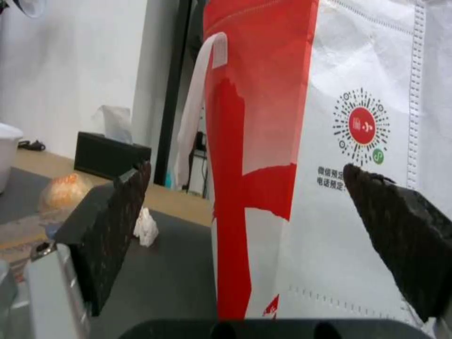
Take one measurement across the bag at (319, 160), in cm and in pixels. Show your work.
Physical span ≈ 22.7 cm
Edges: (177, 159), (428, 162)
Span in pixels = √((428 − 177)² + (162 − 159)²) = 251 px
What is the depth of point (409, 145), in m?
0.178
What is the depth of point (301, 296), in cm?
16.7
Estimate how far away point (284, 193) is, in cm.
17.3
